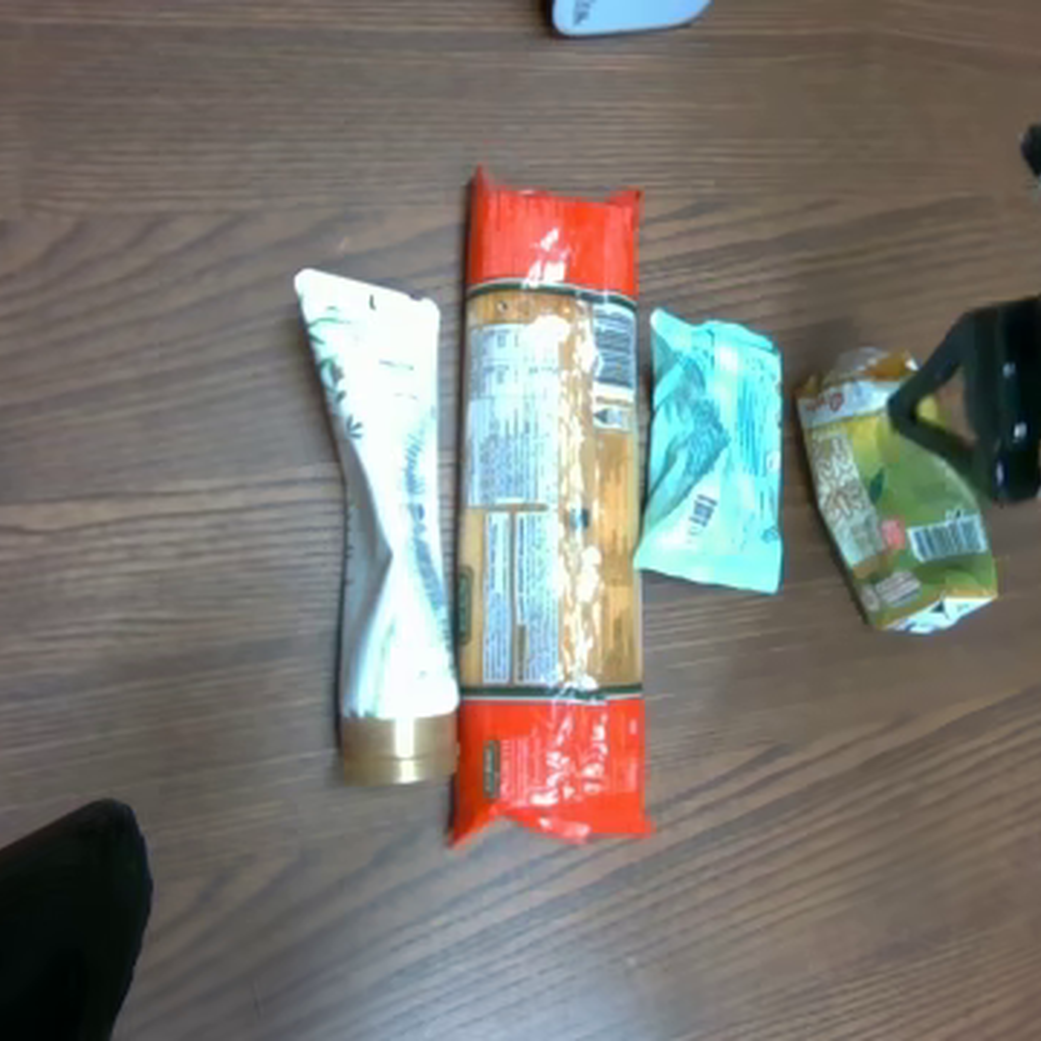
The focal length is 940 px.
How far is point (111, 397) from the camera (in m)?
0.398
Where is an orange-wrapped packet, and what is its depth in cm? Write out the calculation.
Location: (547, 582)
Opposite edges: (552, 198), (552, 834)
Size in pixels = 834 − 198 = 636 px
Real size ≈ 28.7 cm
Distance from the camera = focal length × real size / size in pixels = 940 × 28.7 / 636 = 42.4 cm
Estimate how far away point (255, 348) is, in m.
0.418
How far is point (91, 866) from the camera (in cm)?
8.6
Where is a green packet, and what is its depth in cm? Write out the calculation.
Location: (900, 510)
Opposite edges: (839, 361), (948, 625)
Size in pixels = √((948 − 839)² + (625 − 361)²) = 286 px
Real size ≈ 14.1 cm
Distance from the camera = focal length × real size / size in pixels = 940 × 14.1 / 286 = 46.3 cm
